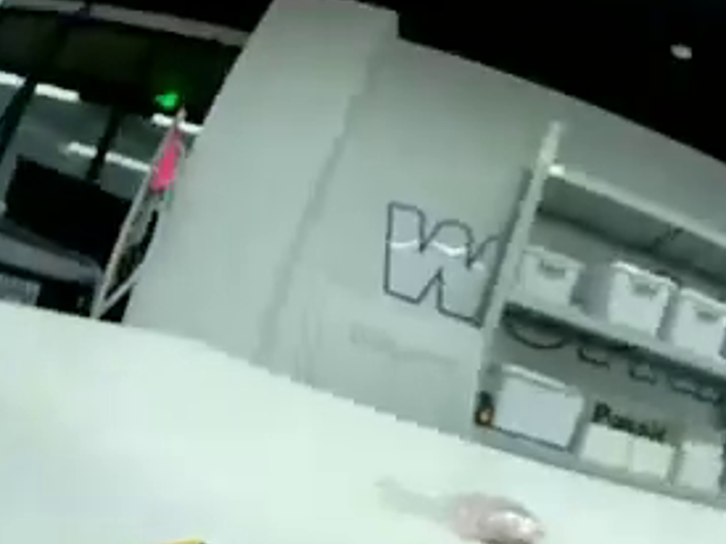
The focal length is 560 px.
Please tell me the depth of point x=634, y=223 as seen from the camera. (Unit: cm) 234.4 centimetres
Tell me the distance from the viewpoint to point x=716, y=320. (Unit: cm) 200.1 centimetres
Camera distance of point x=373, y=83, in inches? 119.5 inches
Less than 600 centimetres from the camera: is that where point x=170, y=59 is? Yes
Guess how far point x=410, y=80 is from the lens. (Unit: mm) 3022 millimetres
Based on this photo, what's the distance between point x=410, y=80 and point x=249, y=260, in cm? 131.5 centimetres
